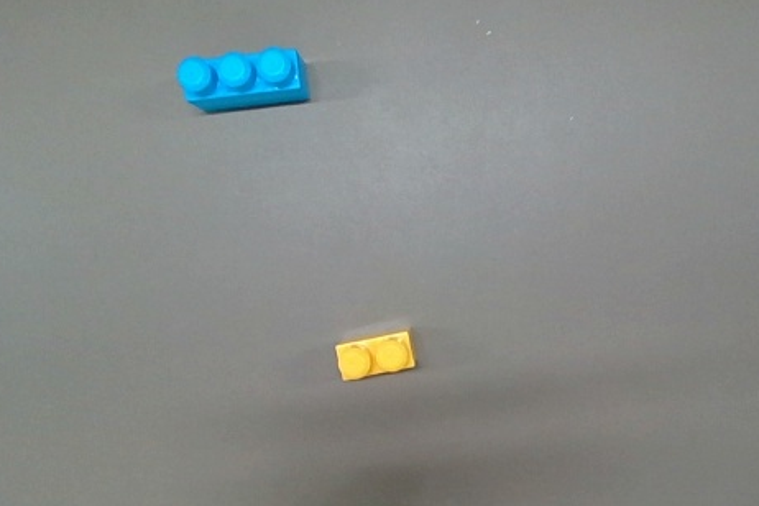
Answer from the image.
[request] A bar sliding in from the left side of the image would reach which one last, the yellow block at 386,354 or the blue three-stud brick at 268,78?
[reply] the yellow block
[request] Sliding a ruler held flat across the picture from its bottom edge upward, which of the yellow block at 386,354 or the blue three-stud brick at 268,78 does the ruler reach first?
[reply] the yellow block
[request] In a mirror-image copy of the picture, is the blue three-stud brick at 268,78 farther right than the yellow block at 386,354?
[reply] yes
